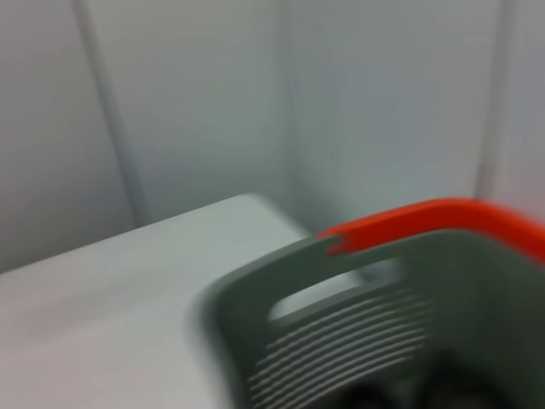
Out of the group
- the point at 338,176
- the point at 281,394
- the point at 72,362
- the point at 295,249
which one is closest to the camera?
the point at 295,249

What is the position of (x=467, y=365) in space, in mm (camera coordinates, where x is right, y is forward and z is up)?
(166, 455, -138)

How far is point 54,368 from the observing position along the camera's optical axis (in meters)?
0.540

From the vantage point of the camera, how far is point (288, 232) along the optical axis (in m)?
0.713

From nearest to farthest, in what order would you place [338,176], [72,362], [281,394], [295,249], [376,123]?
[295,249] < [281,394] < [72,362] < [376,123] < [338,176]

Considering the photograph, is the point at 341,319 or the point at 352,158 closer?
the point at 341,319

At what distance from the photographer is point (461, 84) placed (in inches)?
19.74

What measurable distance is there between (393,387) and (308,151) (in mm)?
454

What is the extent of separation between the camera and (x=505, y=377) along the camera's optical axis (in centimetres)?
44.1

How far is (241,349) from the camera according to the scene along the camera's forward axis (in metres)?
0.370

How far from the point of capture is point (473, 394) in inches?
17.67

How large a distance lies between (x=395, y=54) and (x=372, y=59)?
4.7 cm

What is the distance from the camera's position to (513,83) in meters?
0.445

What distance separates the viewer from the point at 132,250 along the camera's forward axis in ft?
2.311

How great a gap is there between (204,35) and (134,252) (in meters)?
0.323

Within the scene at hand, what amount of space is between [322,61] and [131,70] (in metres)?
0.268

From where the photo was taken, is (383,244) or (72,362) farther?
(72,362)

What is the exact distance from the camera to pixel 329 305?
15.83 inches

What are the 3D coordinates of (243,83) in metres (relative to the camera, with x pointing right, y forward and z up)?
(-0.052, 0.798, 0.191)

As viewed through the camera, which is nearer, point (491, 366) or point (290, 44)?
point (491, 366)

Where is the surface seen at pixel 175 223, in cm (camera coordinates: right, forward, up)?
(-14.8, 75.2, -2.3)

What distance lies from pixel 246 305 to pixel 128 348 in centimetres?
26.0

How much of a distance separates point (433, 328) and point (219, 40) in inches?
19.99
